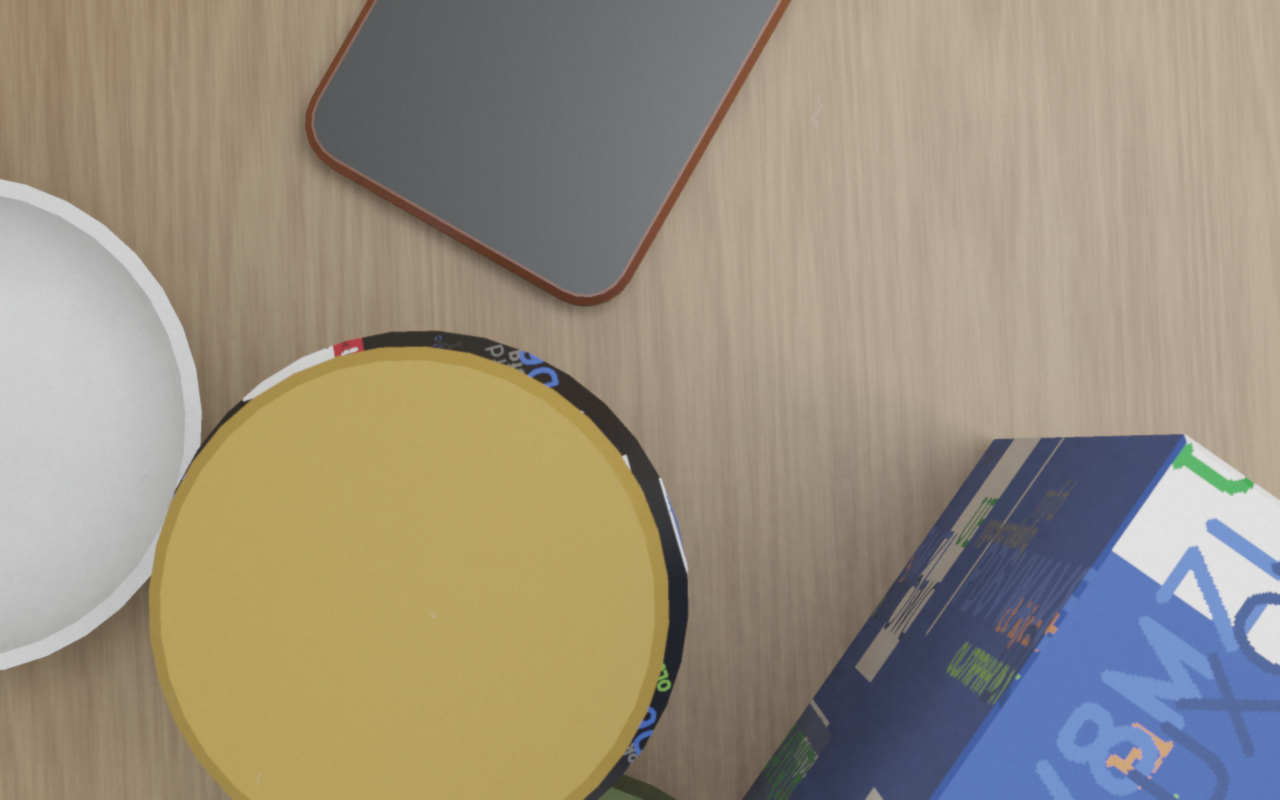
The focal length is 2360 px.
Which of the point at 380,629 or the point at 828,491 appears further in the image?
the point at 828,491

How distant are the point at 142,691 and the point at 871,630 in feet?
0.475

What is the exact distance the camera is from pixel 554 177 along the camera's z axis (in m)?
0.463

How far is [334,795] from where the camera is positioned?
333 millimetres

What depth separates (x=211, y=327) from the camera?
47.0 cm

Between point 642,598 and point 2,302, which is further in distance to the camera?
point 2,302

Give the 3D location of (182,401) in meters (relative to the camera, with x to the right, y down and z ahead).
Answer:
(-0.087, 0.000, 0.447)

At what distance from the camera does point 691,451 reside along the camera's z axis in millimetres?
470

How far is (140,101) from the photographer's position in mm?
471

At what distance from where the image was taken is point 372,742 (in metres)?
0.333

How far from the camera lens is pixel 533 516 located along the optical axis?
334mm

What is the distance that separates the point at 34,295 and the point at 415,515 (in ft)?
0.532

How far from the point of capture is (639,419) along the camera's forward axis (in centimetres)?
47.0

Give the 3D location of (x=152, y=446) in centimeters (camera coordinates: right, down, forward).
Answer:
(-9.5, 0.9, 45.9)

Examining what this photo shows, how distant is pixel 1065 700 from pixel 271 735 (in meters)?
0.111

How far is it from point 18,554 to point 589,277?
12.5 centimetres

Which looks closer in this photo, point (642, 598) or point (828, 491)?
point (642, 598)

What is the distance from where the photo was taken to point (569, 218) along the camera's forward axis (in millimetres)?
463

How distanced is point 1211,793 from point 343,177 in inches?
9.20

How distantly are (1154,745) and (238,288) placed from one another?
0.231m

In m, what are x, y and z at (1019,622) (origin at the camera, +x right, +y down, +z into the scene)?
(0.052, 0.031, 0.326)
